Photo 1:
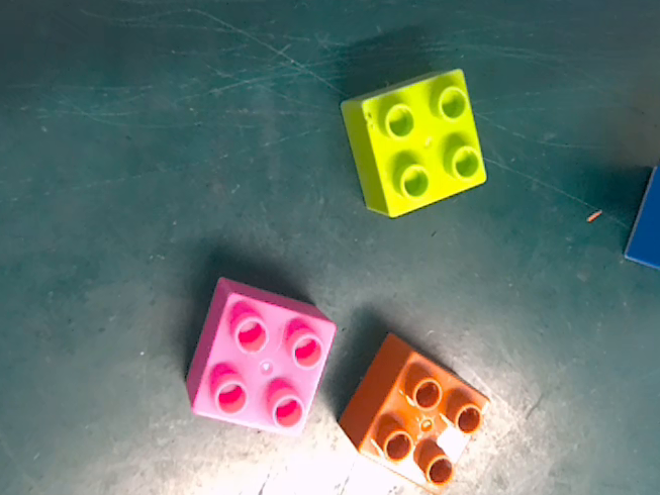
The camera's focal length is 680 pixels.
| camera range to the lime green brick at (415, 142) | 184mm |
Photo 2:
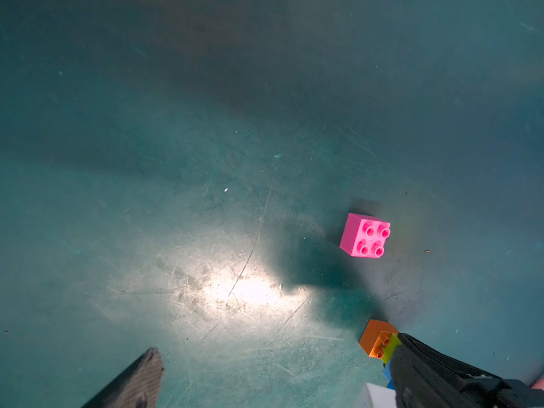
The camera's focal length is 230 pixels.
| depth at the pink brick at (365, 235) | 193mm |
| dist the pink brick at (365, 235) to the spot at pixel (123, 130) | 190mm |
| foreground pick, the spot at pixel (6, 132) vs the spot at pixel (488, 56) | The spot at pixel (6, 132) |
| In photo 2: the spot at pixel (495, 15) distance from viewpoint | 189mm |
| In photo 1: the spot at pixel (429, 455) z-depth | 205mm |
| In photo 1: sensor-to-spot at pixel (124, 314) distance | 190mm |
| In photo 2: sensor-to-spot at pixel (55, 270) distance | 152mm |
